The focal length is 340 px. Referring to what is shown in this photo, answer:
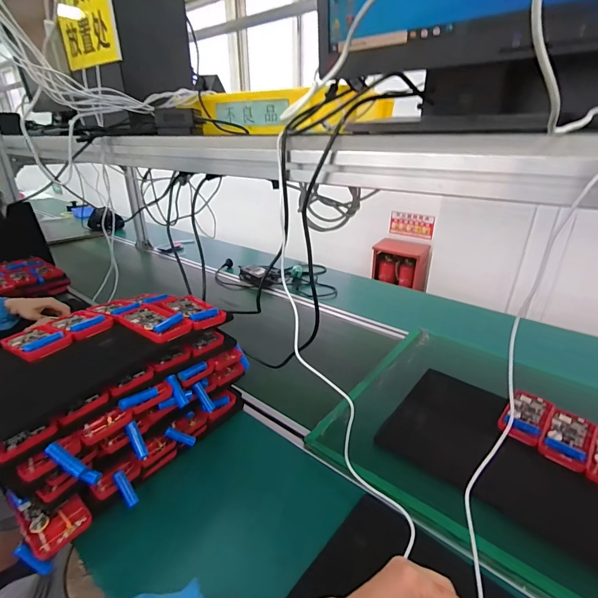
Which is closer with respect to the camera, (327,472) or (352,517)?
(352,517)

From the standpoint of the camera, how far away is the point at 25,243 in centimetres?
124.8

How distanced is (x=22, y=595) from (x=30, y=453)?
3.292 feet

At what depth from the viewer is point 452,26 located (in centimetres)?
35.9

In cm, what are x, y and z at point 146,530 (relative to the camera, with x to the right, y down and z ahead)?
(-21.6, 32.7, 48.8)

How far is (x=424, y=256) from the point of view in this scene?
2232mm

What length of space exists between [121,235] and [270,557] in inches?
77.08

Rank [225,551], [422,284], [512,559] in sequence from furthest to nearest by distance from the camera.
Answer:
[422,284] → [225,551] → [512,559]

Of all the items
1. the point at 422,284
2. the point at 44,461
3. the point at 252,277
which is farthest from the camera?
the point at 422,284

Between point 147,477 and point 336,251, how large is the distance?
6.826 ft

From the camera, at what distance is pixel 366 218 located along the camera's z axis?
2.38 meters

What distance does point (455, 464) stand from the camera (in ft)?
1.78

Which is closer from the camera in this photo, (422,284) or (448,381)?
(448,381)

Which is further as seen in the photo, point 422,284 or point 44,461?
point 422,284

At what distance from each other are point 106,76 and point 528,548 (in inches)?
45.07

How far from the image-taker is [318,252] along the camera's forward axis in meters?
2.46

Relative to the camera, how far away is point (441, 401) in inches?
24.84

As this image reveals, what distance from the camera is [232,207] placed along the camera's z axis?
1.33 meters

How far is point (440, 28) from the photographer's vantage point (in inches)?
14.38

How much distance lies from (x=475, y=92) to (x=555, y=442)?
1.757ft

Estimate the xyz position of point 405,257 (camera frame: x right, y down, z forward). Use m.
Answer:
(0.729, -0.284, 2.351)

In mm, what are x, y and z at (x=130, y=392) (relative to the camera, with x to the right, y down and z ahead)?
(-237, 131, 485)

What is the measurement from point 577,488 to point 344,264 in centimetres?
202.2
